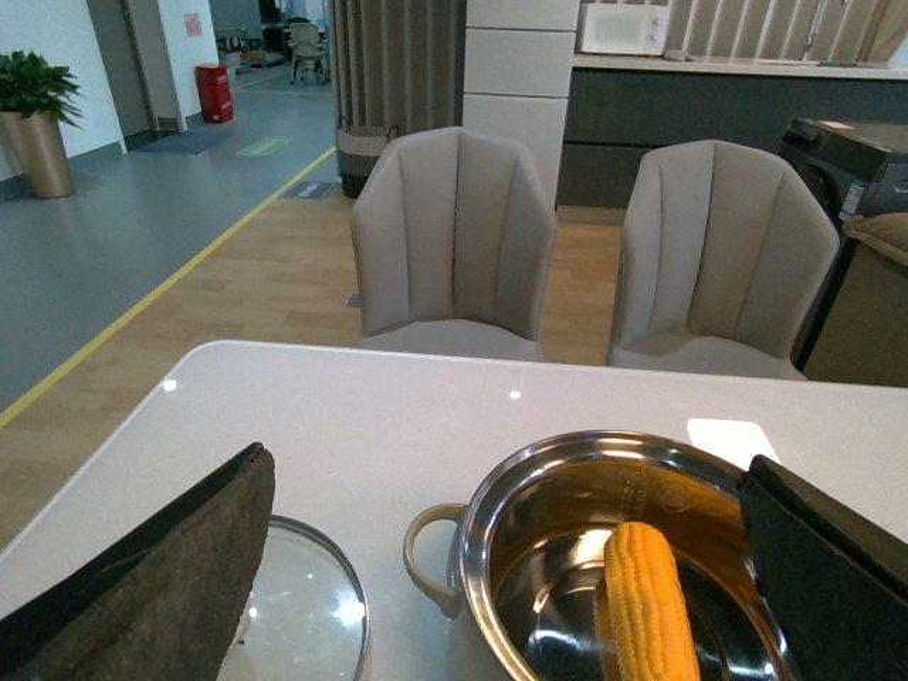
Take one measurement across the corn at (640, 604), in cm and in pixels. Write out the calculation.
True size ≈ 4.8 cm
Edges: (607, 612), (683, 596)
Size in the image = √((683 - 607)² + (612 - 596)²) = 78 px
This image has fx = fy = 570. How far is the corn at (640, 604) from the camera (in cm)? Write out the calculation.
Distance from the camera = focal length · true size / size in the image = 570 · 4.8 / 78 = 35.1 cm
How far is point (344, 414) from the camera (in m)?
0.69
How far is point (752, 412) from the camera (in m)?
0.71
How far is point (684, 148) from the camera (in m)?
1.23
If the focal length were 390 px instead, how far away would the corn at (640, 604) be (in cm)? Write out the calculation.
Distance from the camera = focal length · true size / size in the image = 390 · 4.8 / 78 = 24.0 cm
